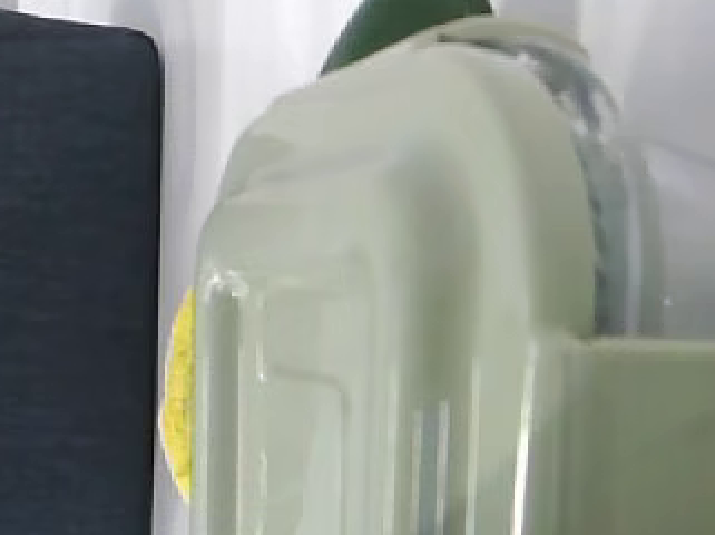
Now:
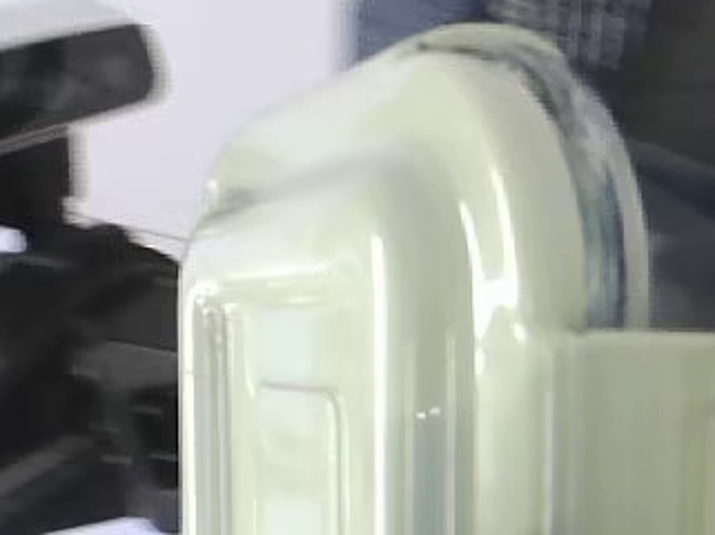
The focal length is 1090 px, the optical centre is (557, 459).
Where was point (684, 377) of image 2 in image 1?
moved
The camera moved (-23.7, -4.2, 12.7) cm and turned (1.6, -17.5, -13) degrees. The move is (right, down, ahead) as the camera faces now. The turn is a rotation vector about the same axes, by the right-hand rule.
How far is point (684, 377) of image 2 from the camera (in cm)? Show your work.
Match in image 1: it moved, so can't triangulate
Estimated depth ≈ 9.3 cm
